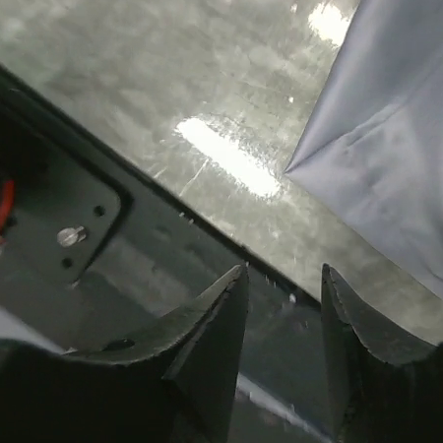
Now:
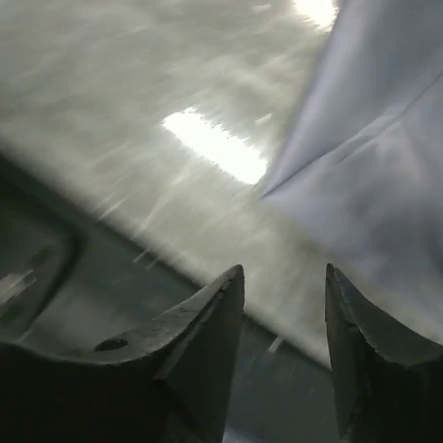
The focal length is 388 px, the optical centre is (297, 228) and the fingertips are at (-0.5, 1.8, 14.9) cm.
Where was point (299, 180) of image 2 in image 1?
[319, 158]
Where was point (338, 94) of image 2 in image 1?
[354, 83]
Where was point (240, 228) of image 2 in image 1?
[267, 195]
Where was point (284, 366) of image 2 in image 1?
[301, 316]
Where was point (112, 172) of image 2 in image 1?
[158, 144]
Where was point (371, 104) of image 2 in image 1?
[381, 94]
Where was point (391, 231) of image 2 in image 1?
[396, 204]
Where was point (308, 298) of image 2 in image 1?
[324, 256]
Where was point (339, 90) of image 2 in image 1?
[355, 78]
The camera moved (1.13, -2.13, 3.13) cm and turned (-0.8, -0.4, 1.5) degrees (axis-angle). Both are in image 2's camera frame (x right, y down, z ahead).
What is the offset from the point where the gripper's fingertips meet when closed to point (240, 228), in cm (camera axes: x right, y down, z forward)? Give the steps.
In image 1: (267, 195)
Lens distortion: small
Corrected for the turn = (267, 195) rotated by (0.8, 0.4, -1.5) degrees = (269, 190)
Disparity in y = 190 − 228 = -38 px
Pixels from centre = 190 − 228 = -38 px
Depth = (focal length × move down − pixels from centre × move ahead) ÷ disparity = (388 × (-2.13) − (-38) × 3.13) ÷ (-38) = (-826.44 − (-118.94)) ÷ (-38) = -707.5 ÷ (-38) = 18.6 cm
Right of the camera = (x − centre x) × depth ÷ focal length = (240 − 297) × 18.6 ÷ 388 = -2.7 cm
Down from the camera = (y − centre y) × depth ÷ focal length = (228 − 228) × 18.6 ÷ 388 = 0.0 cm
From the fingertips = (right, down, depth) − fingertips = (-2.7, 0.0, 18.6) − (-0.5, 1.8, 14.9) = (-2.2, -1.8, 3.7) cm
Would the fingertips close on that exact spot? no
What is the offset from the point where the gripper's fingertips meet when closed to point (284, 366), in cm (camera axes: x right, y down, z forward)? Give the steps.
In image 1: (301, 316)
Lens distortion: small
Corrected for the turn = (301, 316) rotated by (0.8, 0.4, -1.5) degrees = (306, 310)
Disparity in y = 310 − 366 = -56 px
Pixels from centre = 310 − 228 = 82 px
Depth = (focal length × move down − pixels from centre × move ahead) ÷ disparity = (388 × (-2.13) − 82 × 3.13) ÷ (-56) = (-826.44 − 256.66) ÷ (-56) = -1083.1 ÷ (-56) = 19.3 cm
Right of the camera = (x − centre x) × depth ÷ focal length = (284 − 297) × 19.3 ÷ 388 = -0.6 cm
Down from the camera = (y − centre y) × depth ÷ focal length = (366 − 228) × 19.3 ÷ 388 = 6.9 cm
From the fingertips = (right, down, depth) − fingertips = (-0.6, 6.9, 19.3) − (-0.5, 1.8, 14.9) = (-0.1, 5.1, 4.4) cm
Would the fingertips close on that exact spot? no
